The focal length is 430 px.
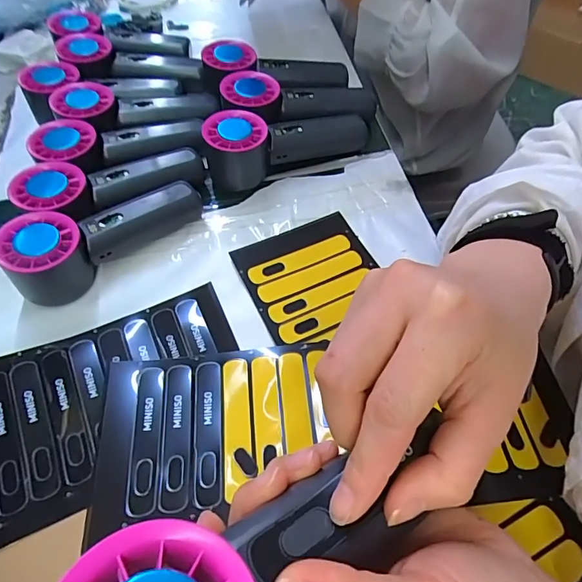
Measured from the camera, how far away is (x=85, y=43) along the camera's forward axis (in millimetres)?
449

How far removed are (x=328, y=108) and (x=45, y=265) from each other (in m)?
0.292

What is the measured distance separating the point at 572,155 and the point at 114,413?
0.349 metres

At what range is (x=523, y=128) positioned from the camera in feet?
5.211

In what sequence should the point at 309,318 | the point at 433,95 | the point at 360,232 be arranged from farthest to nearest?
the point at 433,95 > the point at 360,232 > the point at 309,318

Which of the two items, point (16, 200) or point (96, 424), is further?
point (16, 200)

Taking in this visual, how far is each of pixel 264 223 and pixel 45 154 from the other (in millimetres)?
193

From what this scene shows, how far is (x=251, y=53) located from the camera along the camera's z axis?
442mm

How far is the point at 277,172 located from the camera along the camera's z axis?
16.41 inches

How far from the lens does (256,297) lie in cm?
34.1

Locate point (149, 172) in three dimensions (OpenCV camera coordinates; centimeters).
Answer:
(-12.5, -10.5, 38.1)

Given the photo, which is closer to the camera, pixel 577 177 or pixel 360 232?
pixel 577 177

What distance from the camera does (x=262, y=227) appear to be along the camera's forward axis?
0.388 meters

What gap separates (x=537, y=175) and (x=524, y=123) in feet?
5.230

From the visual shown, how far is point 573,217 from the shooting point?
246 mm

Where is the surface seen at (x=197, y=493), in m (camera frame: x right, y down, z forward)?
(-0.057, 0.123, 0.268)

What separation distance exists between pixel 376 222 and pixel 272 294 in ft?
0.380

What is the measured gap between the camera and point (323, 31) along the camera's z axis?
1.797 feet

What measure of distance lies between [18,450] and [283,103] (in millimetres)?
355

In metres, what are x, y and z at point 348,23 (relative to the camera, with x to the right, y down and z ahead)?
(0.079, -0.363, 0.574)

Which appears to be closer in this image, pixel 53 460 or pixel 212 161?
pixel 53 460

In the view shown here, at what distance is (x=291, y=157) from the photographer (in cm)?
40.2

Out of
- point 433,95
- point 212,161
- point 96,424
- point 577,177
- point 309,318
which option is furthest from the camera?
point 433,95
